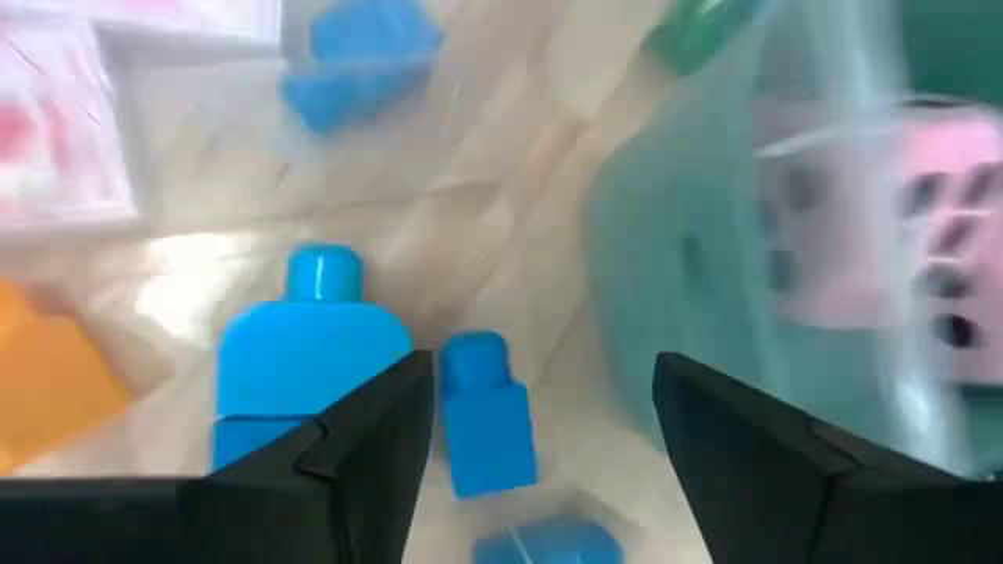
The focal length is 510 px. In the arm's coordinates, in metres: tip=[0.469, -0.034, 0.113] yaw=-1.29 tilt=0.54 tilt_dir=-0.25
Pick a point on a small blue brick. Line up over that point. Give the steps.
Small blue brick: at (486, 417)
Where the gripper would land: (471, 362)
Error right in the image ~ 0.005 m
Error up in the image ~ -0.019 m
Image right, in the arm's axes = (cos(yaw), sin(yaw)) = (cos(-1.29), sin(-1.29)) = (0.277, -0.961)
Image up, in the arm's axes = (-sin(yaw), cos(yaw)) = (0.961, 0.277)
Move = error right * image right + error up * image up = 0.005 * (0.277, -0.961) + (-0.019) * (0.961, 0.277) = (-0.017, -0.010) m
Goal = tip + move = (0.469, -0.034) + (-0.017, -0.010) = (0.452, -0.044) m
Distance to move = sqrt((-0.017)**2 + (-0.010)**2) = 0.01972 m
Lined up to begin with (within 0.02 m)? 0.01972 < 0.02, so yes
